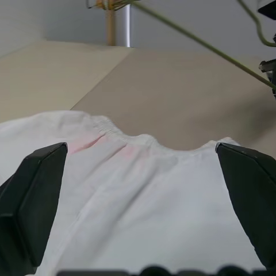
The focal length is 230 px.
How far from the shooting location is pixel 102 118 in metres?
0.36

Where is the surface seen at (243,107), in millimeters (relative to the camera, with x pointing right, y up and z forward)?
(201, 59, 449)

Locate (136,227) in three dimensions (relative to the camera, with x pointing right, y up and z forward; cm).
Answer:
(-0.2, -8.9, 22.3)

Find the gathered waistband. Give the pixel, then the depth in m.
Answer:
[132,144], 0.315 m

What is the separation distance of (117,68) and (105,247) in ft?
1.66

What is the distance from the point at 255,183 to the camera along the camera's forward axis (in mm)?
79

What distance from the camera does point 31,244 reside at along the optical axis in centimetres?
6.3

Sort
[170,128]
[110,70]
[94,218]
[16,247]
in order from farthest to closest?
[110,70], [170,128], [94,218], [16,247]

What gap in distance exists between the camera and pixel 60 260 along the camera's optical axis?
182 millimetres

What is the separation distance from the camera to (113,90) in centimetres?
50.1

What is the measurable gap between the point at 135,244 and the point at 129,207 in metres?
0.04

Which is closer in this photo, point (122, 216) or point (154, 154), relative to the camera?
point (122, 216)

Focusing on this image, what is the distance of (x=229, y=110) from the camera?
0.44 m

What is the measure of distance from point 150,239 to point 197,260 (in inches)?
1.72

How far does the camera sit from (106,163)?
0.28 metres

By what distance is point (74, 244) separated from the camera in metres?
0.19

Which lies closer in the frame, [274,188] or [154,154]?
[274,188]

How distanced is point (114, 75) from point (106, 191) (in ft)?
1.31
